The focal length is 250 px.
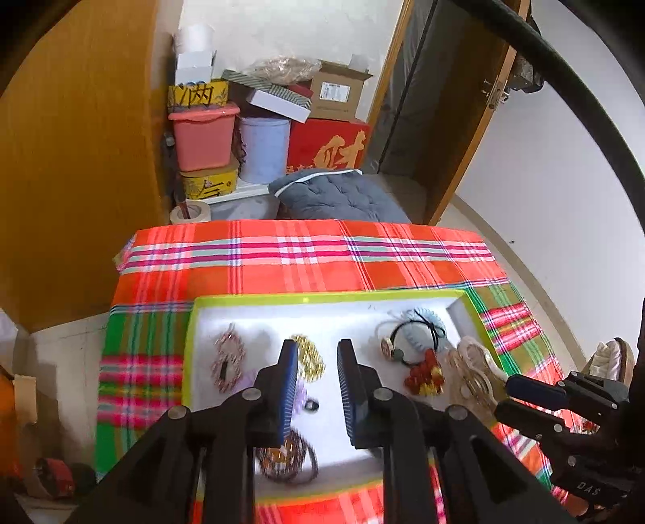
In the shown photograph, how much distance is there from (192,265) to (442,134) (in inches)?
78.79

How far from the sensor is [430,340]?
0.756 feet

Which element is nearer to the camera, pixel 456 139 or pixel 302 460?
pixel 302 460

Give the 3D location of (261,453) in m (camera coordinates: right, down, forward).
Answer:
(-0.039, 0.118, 0.136)

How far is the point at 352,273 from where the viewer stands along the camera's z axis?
0.899 feet

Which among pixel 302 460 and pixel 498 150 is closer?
pixel 302 460

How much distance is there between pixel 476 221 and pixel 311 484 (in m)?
2.01

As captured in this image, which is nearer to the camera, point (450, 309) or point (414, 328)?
point (414, 328)

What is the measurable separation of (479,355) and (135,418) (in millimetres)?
307

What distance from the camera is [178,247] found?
0.25 meters

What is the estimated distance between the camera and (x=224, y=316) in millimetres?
197

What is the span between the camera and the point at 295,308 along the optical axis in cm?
21.1

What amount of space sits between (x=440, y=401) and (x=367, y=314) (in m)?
0.11

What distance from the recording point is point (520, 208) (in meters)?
1.24

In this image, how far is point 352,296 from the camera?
0.713 feet

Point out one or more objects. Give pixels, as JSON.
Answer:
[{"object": "red bead bracelet", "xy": [423, 373]}, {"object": "gold chain", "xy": [308, 356]}]

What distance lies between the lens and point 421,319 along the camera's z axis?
24.4 centimetres

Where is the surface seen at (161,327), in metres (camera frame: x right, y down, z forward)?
(-0.140, 0.041, 0.186)
